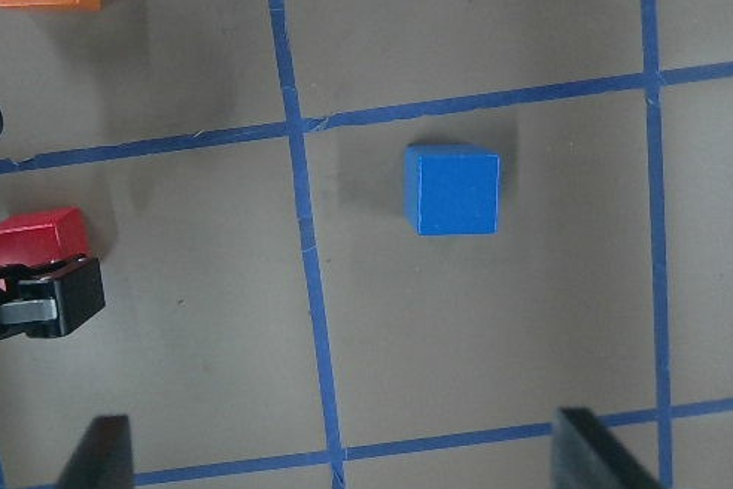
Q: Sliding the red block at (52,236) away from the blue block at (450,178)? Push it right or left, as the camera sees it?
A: left
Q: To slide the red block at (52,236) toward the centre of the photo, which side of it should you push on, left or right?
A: left
